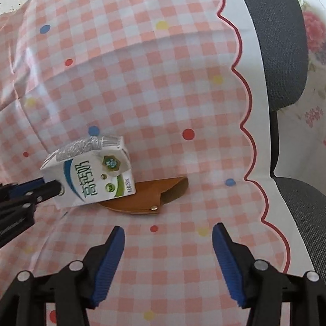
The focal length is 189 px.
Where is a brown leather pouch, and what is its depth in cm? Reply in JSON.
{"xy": [150, 196], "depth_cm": 22.9}
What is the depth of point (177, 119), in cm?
21.5
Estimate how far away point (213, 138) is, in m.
0.224
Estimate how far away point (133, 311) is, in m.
0.138
